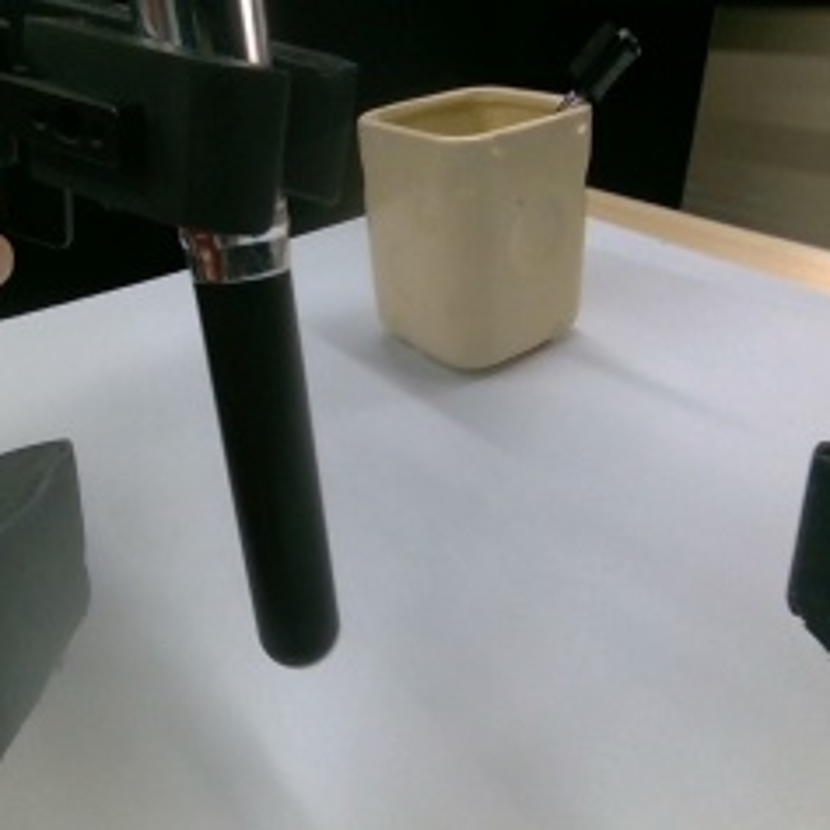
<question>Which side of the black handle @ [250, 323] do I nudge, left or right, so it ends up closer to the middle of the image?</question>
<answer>Left</answer>
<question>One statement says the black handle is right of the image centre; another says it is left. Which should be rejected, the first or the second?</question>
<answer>The first</answer>
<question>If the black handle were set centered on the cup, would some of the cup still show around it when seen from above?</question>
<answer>Yes</answer>
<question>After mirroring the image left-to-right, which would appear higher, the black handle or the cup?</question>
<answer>The cup</answer>
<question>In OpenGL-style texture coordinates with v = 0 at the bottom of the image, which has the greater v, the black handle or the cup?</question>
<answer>The cup</answer>
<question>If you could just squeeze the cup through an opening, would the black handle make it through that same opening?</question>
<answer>Yes</answer>
